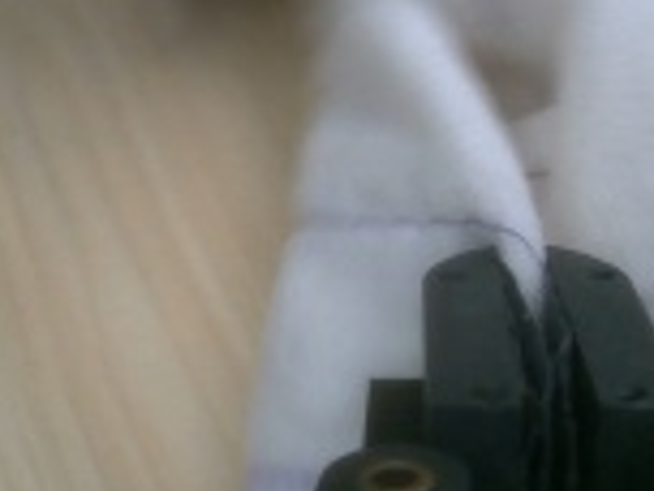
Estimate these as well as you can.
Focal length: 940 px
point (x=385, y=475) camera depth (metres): 0.07
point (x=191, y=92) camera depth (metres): 0.18
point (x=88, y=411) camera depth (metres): 0.15
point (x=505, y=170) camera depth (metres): 0.13
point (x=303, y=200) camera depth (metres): 0.15
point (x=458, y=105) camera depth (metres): 0.14
